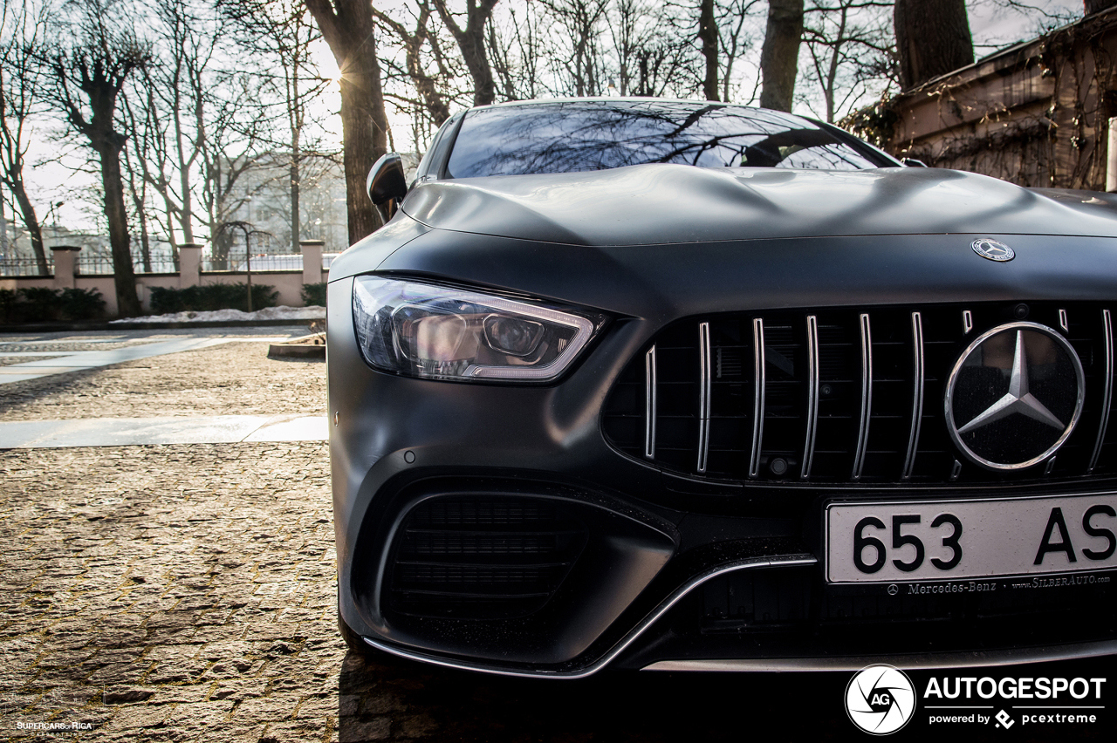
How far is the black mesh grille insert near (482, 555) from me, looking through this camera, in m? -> Approximately 1.932 m.
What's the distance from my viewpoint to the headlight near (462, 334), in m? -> 1.928 m.
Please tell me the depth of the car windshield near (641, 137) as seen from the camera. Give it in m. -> That's 3.186 m.
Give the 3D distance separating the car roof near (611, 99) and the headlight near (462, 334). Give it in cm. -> About 200.9 cm.
